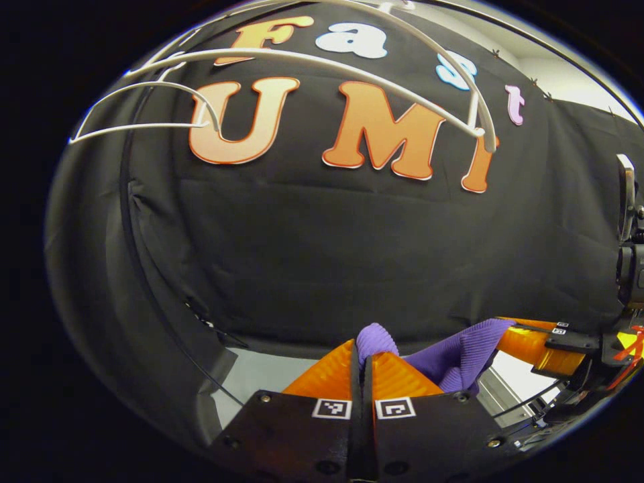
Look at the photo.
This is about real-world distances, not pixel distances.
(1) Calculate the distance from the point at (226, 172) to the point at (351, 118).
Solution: 37.4 cm.
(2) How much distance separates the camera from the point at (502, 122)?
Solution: 42.0 cm.
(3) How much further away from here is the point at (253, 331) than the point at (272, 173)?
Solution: 30.2 cm.
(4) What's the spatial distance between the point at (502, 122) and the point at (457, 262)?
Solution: 64.0 cm.
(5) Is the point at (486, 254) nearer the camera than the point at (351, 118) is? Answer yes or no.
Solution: No.
